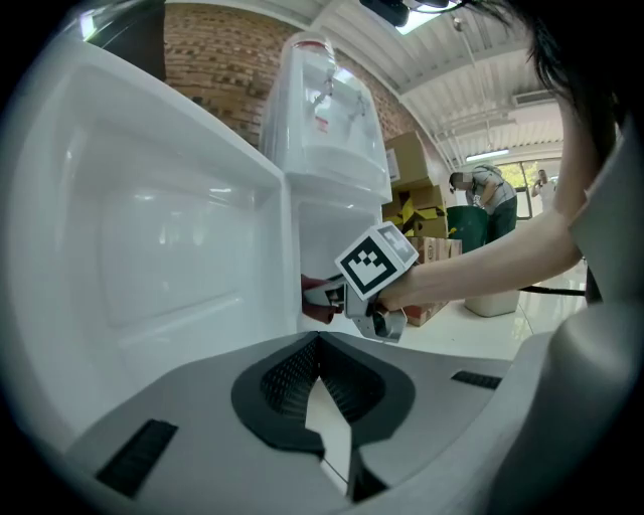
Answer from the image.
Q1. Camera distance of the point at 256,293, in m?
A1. 0.19 m.

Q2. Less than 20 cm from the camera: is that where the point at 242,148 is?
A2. Yes.

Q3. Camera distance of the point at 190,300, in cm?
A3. 11 cm.

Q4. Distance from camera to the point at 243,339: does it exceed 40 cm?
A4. No.

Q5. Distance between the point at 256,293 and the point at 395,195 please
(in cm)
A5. 72 cm.

